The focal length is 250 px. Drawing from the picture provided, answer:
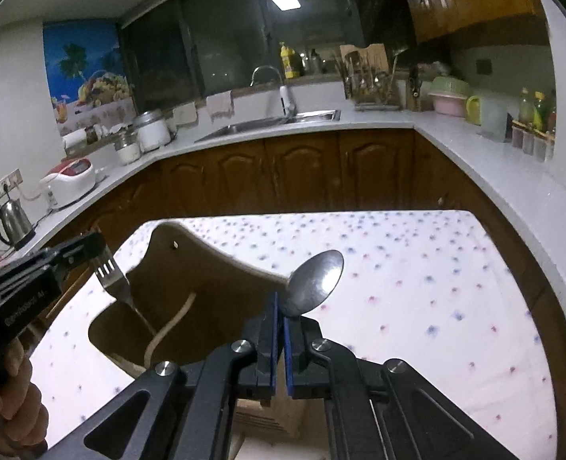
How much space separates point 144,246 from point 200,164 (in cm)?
89.5

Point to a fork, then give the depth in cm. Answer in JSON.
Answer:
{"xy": [112, 275], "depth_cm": 15.1}

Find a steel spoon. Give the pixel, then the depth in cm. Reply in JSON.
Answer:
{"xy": [317, 283], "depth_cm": 10.8}

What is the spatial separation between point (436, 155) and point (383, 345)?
73.3 cm

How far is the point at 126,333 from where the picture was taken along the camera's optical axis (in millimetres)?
150

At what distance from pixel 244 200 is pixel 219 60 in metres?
1.216

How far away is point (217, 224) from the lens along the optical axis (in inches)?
20.01

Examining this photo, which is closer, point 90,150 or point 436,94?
point 436,94

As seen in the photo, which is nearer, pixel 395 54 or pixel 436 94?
pixel 436 94

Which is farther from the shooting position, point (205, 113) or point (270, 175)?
point (205, 113)

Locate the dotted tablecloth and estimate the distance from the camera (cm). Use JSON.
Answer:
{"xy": [410, 279], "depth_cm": 28.8}

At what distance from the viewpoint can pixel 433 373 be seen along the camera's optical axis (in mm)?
176

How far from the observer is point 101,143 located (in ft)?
4.434

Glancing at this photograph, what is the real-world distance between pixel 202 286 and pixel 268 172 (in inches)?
43.73

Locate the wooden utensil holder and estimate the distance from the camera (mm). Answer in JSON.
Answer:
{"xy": [208, 279], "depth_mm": 144}

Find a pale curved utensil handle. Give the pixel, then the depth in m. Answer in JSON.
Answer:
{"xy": [163, 331], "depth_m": 0.126}

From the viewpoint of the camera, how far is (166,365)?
0.064 metres

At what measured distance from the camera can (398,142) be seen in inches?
38.25

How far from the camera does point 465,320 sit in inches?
8.30

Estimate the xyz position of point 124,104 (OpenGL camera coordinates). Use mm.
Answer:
(-1411, 1136, -1648)

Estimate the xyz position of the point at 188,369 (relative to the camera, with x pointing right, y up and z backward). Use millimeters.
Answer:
(-32, -47, -69)

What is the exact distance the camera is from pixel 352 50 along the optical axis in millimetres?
1077
